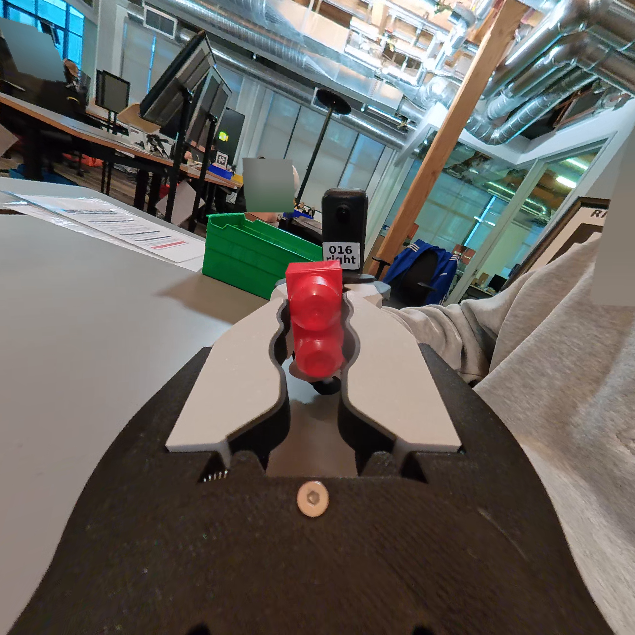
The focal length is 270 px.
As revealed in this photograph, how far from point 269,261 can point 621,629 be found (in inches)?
18.67

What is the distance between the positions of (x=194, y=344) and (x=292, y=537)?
11.29 inches

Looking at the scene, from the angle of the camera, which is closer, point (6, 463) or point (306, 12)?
point (6, 463)

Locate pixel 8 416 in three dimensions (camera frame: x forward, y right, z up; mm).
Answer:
(165, -192, -61)

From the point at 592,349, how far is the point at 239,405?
1.042ft

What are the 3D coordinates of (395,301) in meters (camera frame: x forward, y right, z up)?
(2.331, 0.681, 0.137)

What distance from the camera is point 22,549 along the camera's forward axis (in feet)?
0.398

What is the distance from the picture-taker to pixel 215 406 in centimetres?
7.2

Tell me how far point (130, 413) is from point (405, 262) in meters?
2.582

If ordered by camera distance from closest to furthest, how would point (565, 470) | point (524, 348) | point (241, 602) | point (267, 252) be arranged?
point (241, 602), point (565, 470), point (524, 348), point (267, 252)

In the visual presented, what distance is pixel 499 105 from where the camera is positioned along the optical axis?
2.951 meters

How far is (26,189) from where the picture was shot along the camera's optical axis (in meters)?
0.494

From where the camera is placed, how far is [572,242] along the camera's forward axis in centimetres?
68.5

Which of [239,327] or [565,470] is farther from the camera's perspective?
[565,470]

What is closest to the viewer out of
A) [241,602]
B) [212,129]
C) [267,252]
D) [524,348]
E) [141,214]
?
[241,602]

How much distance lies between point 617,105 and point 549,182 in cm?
116.1

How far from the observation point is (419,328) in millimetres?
398

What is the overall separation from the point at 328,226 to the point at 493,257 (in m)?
5.331

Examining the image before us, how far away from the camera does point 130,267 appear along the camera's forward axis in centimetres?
39.2

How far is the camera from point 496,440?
0.064 meters

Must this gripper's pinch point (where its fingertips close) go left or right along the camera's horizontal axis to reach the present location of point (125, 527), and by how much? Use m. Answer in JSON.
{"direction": "left", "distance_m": 0.035}

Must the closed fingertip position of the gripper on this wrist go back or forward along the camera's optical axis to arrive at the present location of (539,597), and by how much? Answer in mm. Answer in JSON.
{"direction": "back", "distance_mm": 105}

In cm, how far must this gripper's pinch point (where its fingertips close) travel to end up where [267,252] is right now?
33.4

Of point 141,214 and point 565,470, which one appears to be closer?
point 565,470

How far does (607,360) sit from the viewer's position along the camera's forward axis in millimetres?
229

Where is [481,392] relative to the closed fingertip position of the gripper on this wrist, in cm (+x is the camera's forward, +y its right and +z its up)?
(16.3, 19.0, -9.6)

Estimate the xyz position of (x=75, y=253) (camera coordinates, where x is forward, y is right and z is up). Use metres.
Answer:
(0.367, -0.333, 0.088)
